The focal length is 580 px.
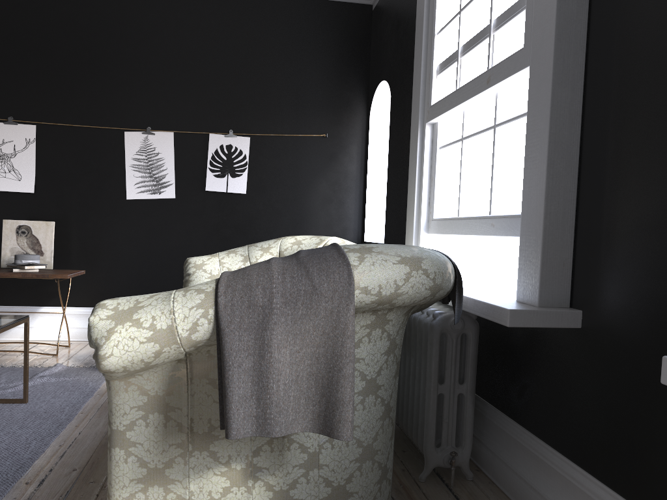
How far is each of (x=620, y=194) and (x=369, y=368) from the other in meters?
1.05

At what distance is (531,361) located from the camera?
254 centimetres

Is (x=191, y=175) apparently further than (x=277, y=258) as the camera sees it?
Yes

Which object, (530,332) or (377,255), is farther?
(530,332)

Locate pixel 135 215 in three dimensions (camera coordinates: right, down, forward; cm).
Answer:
(-195, -45, 570)

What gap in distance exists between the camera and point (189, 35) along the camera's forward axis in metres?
5.68

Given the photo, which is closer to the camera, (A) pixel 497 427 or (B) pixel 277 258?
(B) pixel 277 258

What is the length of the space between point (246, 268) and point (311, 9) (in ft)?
16.0

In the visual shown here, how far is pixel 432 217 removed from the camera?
374 cm

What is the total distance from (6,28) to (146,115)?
4.82 feet

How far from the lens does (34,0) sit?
5.44 meters

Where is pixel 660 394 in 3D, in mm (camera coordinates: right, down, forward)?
(1001, 407, 1770)

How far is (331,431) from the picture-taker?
1685 mm

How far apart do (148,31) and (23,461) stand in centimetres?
430

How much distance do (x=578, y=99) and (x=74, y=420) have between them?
3143mm

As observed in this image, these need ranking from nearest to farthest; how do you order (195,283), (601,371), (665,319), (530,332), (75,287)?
(665,319)
(601,371)
(530,332)
(195,283)
(75,287)

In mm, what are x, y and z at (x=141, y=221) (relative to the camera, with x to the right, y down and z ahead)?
(-1897, -401, 5711)

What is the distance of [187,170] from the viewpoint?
5.76 m

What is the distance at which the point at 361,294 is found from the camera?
172 cm

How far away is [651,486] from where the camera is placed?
5.89 feet

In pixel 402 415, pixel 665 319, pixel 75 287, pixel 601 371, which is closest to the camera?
pixel 665 319

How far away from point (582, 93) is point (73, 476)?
273 cm

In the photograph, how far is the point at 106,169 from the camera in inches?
222
